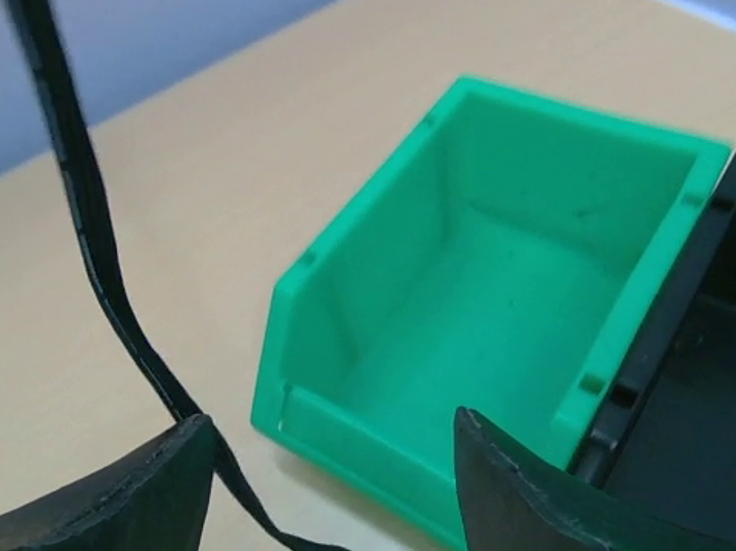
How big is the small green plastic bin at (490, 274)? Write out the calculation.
Actual span ≈ 18.2 cm
Edges: (362, 490), (564, 104)
Span in the image = √((564 - 362)² + (490 - 104)²) = 436 px
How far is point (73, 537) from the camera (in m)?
0.076
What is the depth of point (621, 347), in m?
0.192
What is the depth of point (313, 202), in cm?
36.7
